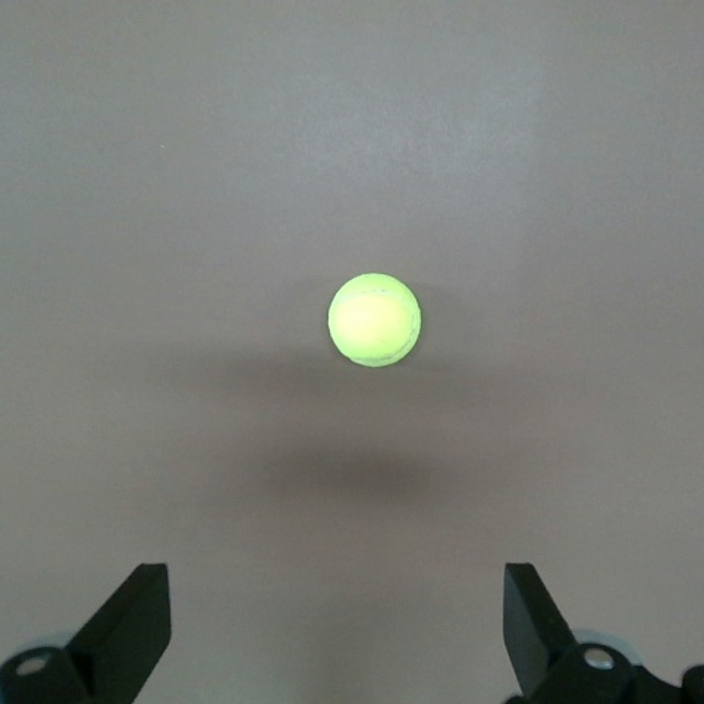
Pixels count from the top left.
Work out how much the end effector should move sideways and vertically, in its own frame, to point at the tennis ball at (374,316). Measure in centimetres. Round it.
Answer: 1 centimetre to the right, 7 centimetres up
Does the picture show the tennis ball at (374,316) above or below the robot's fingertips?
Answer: above
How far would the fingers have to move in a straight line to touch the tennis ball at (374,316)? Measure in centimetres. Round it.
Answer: 24 centimetres
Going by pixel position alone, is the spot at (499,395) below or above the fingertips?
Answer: above
